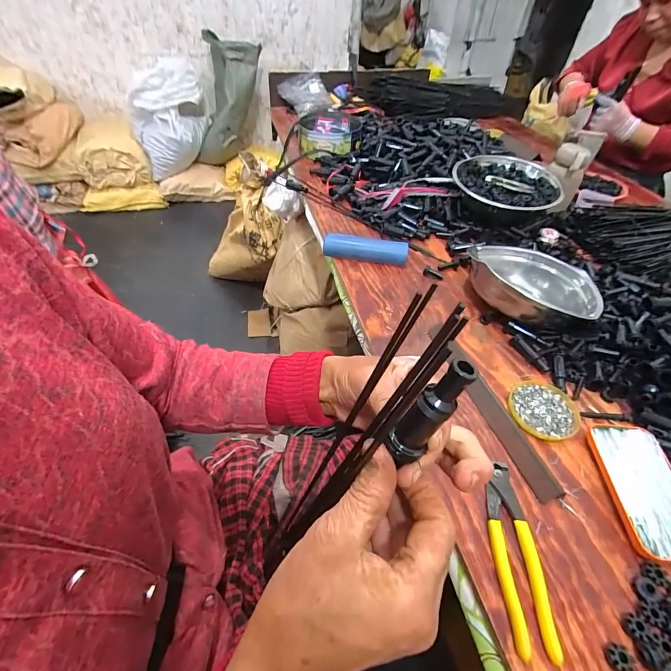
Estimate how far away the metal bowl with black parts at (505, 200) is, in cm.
76.1
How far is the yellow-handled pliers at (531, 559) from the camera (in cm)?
34.4
